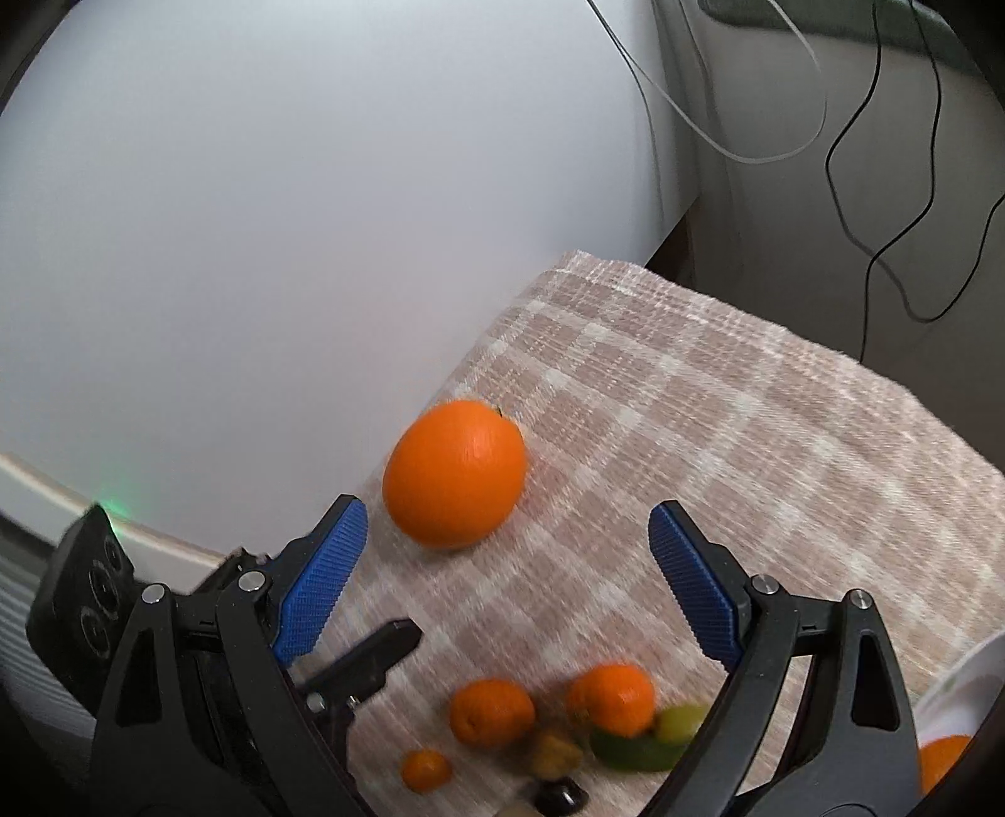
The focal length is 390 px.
the large orange @ x=455, y=472 width, estimated: 6 cm.
the beige checked cloth range from camera: 19 cm.
